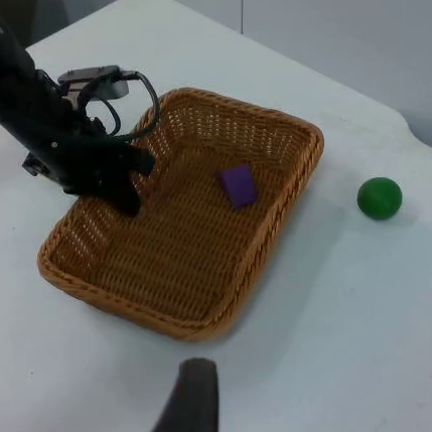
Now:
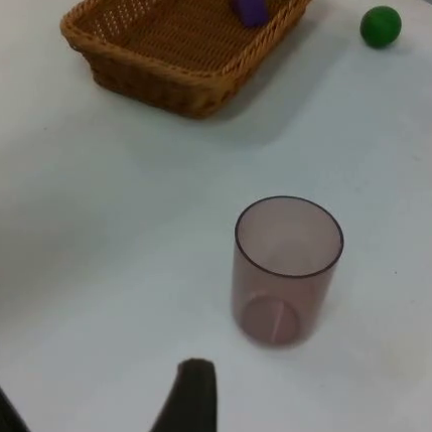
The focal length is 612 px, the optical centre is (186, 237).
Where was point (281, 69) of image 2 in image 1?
[278, 260]
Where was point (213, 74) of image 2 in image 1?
[206, 323]
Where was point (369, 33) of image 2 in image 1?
[367, 206]
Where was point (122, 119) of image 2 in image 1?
[114, 351]
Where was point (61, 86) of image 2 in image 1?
[47, 311]
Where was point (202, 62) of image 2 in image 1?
[194, 263]
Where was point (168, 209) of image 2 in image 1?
out of view
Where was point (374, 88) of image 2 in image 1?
[379, 277]
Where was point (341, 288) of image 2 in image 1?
out of view
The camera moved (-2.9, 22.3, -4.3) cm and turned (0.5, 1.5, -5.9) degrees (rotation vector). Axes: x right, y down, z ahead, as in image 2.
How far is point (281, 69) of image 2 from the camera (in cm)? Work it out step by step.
In image 1: (278, 260)
Lens distortion: small
Without the rotation = (278, 260) rotated by (-0.5, -1.5, 5.9) degrees = (259, 274)
Parallax in y = 274 - 69 = 205 px
Pixels from centre = 274 - 237 = 37 px
Depth = (focal length * move down - pixels from centre * move ahead) / parallax = (612 * 22.3 - 37 * (-4.3)) / 205 = (13647.6 - (-159.1)) / 205 = 13806.7 / 205 = 67.3 cm
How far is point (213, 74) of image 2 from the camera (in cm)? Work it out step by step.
In image 1: (206, 323)
Lens distortion: small
Without the rotation = (206, 323) rotated by (-0.5, -1.5, 5.9) degrees = (181, 329)
Parallax in y = 329 - 74 = 255 px
Pixels from centre = 329 - 237 = 92 px
Depth = (focal length * move down - pixels from centre * move ahead) / parallax = (612 * 22.3 - 92 * (-4.3)) / 255 = (13647.6 - (-395.6)) / 255 = 14043.2 / 255 = 55.1 cm
